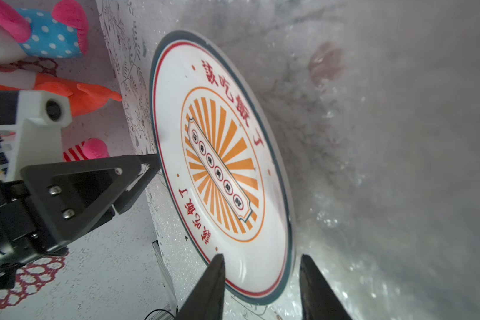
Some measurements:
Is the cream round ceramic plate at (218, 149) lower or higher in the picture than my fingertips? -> In the picture, the cream round ceramic plate at (218, 149) appears higher than the fingertips.
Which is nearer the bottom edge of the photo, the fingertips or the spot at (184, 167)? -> The fingertips are closer to the bottom edge than the spot at (184, 167).
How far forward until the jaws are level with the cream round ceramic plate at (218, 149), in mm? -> Roughly 66 millimeters.
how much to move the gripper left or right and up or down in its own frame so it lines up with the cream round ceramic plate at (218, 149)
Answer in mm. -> It's 33 millimeters to the left and 28 millimeters up in the gripper's frame.
